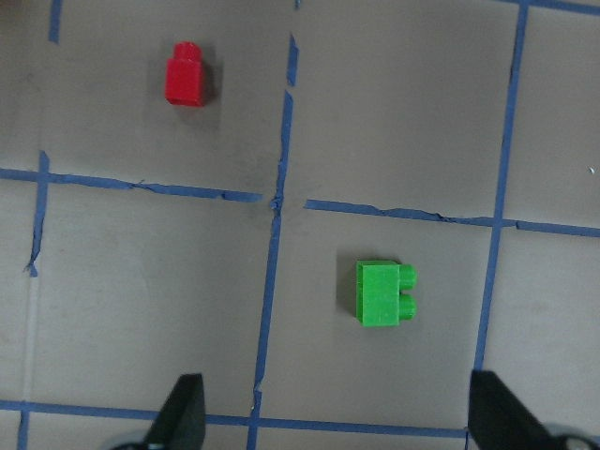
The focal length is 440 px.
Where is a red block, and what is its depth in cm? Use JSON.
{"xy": [184, 84], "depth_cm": 41.1}
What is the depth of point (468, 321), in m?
0.479
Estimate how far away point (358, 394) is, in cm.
47.7
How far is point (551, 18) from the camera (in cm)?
46.1
